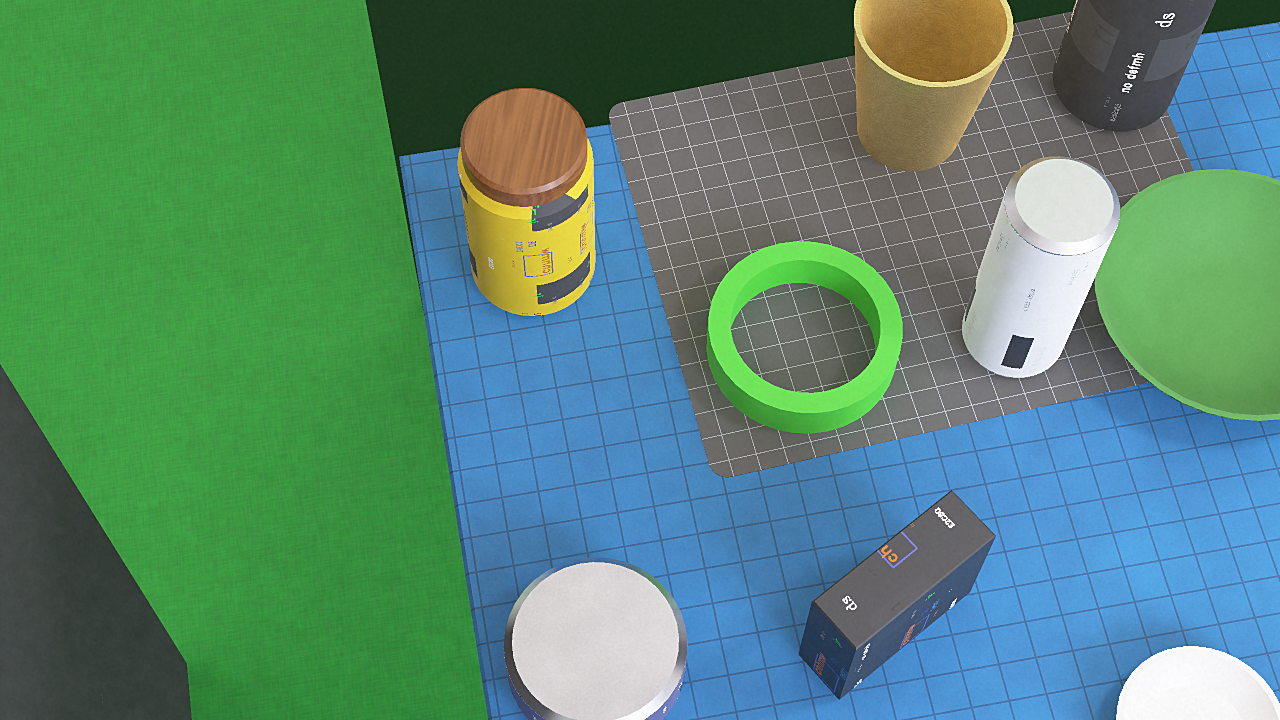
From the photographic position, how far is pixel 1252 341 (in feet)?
3.321

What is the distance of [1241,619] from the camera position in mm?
949

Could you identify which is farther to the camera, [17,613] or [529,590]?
[17,613]

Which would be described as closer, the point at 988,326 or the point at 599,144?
the point at 988,326

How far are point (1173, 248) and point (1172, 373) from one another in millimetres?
73

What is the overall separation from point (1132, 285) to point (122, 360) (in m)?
1.123

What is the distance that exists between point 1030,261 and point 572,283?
0.235m

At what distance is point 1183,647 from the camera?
0.925 metres

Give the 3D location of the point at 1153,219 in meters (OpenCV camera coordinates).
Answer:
(0.268, -0.073, 1.024)

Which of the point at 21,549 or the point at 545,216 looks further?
the point at 21,549

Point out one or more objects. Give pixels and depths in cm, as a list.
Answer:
- box (894, 594): 87.3 cm
- cup (929, 52): 105.8 cm

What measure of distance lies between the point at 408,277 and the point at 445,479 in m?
0.218

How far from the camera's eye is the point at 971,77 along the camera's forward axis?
0.973m

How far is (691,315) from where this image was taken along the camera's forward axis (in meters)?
1.021

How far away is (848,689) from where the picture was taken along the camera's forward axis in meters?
0.923

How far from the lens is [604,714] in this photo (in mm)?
888

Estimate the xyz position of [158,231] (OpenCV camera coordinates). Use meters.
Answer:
(-0.472, -0.126, 1.922)

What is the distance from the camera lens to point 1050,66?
1.094m
